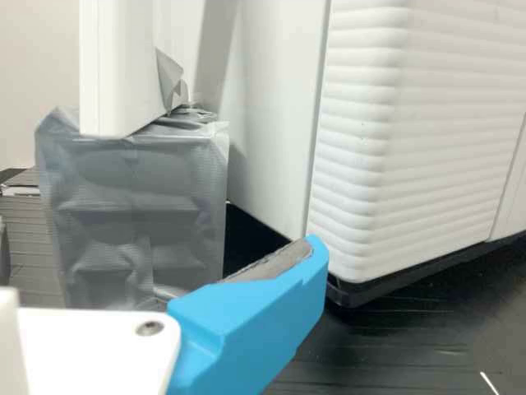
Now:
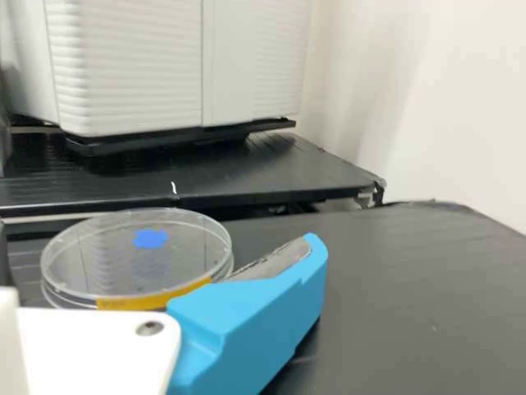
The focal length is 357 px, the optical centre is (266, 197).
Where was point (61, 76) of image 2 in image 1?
[329, 191]
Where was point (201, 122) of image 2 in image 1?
[490, 235]
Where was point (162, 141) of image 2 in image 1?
[433, 268]
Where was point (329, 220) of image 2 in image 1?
out of view
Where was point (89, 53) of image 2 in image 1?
[390, 162]
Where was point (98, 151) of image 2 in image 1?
[359, 298]
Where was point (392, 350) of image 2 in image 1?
out of view
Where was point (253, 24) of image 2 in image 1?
out of view
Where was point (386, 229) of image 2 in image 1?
out of view
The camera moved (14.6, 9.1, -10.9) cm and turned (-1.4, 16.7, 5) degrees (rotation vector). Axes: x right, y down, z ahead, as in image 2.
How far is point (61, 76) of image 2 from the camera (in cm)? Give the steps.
Same point in image 1: (329, 191)
Lens distortion: small
Corrected for the turn = (329, 191) rotated by (1.4, -16.7, -5) degrees = (223, 181)
Parallax in x = 223 − 61 = 162 px
Pixels from centre = 223 − 266 = -43 px
Depth = (focal length × move right − pixels from centre × move ahead) / parallax = (357 × 14.6 − (-43) × (-10.9)) / 162 = (5212.2 − 468.7) / 162 = 4743.5 / 162 = 29.3 cm
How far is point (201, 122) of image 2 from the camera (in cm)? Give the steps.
Same point in image 1: (490, 235)
Lens distortion: small
Corrected for the turn = (490, 235) rotated by (1.4, -16.7, -5) degrees = (366, 209)
Parallax in x = 366 − 201 = 165 px
Pixels from centre = 366 − 266 = 100 px
Depth = (focal length × move right − pixels from centre × move ahead) / parallax = (357 × 14.6 − 100 × (-10.9)) / 165 = (5212.2 − (-1090)) / 165 = 6302.2 / 165 = 38.2 cm
